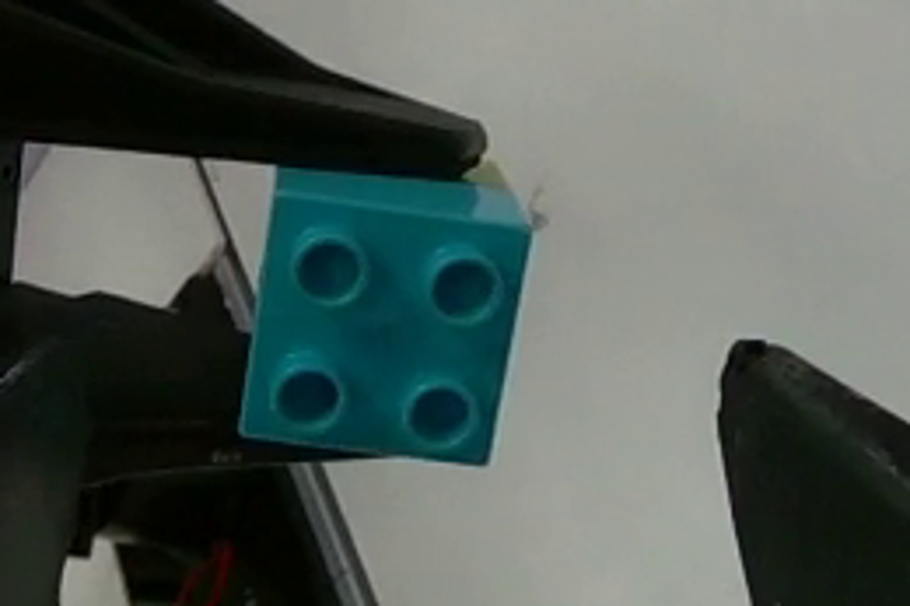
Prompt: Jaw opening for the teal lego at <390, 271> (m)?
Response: 0.030 meters.

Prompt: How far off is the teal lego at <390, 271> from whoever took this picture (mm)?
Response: 165 millimeters.

